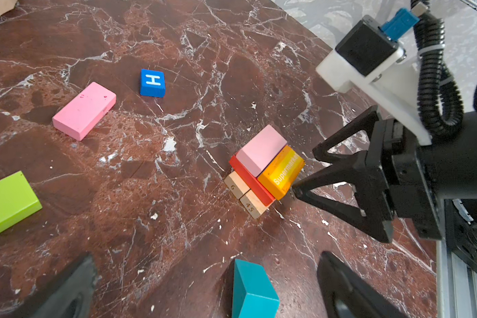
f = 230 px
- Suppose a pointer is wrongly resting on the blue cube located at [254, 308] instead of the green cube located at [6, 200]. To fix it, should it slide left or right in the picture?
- Left
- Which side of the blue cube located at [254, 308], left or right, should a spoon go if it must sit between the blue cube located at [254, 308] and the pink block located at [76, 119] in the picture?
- Left
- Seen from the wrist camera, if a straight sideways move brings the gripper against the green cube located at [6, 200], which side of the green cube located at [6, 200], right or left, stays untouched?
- Left
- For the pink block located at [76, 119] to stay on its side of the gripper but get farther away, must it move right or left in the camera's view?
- Left
